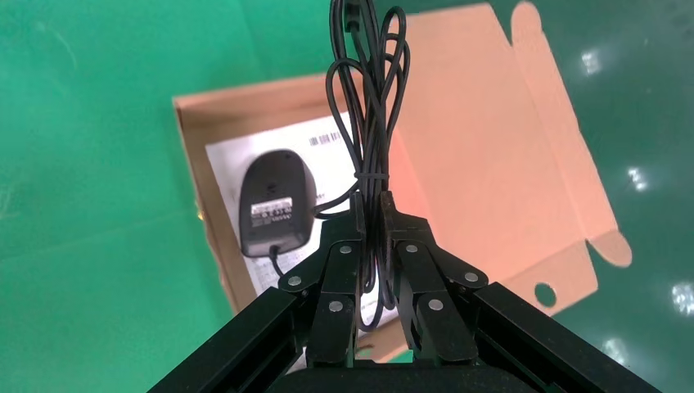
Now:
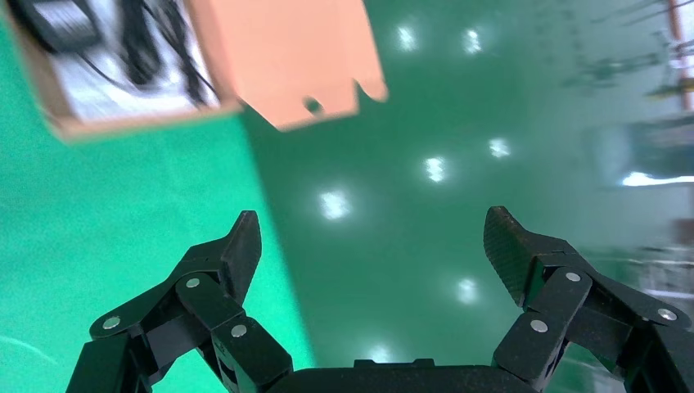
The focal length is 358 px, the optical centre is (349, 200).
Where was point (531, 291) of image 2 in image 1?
on the gripper
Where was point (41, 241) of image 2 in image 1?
out of view
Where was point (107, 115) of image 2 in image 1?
hidden
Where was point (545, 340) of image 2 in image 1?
on the gripper
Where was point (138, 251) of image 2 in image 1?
out of view
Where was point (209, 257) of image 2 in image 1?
on the gripper
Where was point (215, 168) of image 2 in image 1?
hidden
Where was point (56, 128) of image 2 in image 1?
hidden
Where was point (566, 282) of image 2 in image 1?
on the gripper
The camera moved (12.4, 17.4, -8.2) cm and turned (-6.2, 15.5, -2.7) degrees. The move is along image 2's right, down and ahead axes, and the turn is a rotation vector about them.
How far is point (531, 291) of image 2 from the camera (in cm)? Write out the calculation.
In image 1: it moves with the camera, so can't triangulate
Estimated depth ≈ 11.6 cm
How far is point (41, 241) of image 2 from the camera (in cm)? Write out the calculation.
In image 1: out of view, so can't triangulate
Estimated depth ≈ 33.9 cm
